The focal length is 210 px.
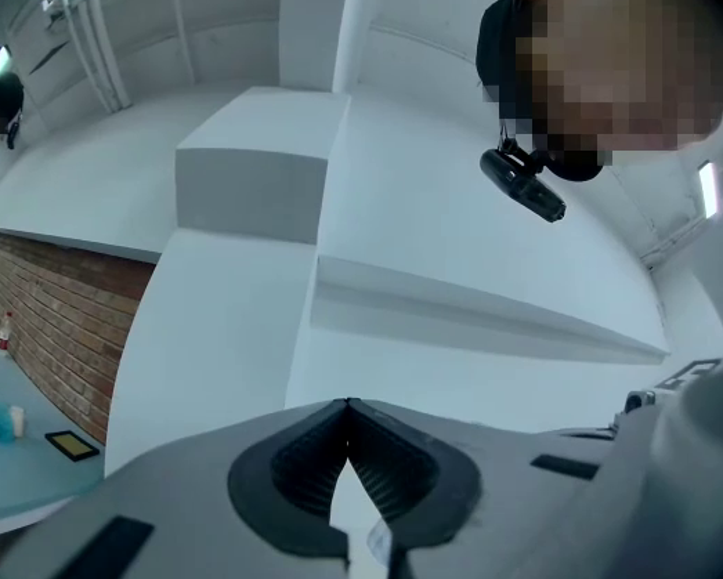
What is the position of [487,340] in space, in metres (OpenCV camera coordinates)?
(0.452, 0.178, 0.686)

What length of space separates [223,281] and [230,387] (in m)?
0.227

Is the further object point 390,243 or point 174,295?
point 390,243

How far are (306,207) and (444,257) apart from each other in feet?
1.340

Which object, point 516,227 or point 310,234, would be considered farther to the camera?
point 516,227

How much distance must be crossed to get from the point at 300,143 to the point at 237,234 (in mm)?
268

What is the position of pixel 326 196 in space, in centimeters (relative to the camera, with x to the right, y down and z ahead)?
(-8.0, -22.5, 47.8)

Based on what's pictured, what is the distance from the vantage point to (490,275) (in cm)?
61.9

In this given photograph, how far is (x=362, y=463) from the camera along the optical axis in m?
0.084

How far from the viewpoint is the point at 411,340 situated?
0.624m

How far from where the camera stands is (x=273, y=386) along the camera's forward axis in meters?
0.338

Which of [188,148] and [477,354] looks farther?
[477,354]

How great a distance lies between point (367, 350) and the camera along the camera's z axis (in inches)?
22.98

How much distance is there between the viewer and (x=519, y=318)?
28.61 inches

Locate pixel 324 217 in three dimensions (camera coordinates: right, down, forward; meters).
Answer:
(-0.089, -0.177, 0.491)

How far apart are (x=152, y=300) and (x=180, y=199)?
26.9 centimetres

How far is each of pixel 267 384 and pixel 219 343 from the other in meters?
0.128

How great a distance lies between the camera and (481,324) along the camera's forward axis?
70.8 centimetres

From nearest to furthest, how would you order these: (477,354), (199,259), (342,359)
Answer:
1. (199,259)
2. (342,359)
3. (477,354)

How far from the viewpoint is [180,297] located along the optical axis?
14.21 inches

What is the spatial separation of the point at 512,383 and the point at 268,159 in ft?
3.305

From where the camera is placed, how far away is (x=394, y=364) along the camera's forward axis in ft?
1.913

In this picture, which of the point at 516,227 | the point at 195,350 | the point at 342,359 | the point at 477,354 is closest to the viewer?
the point at 195,350
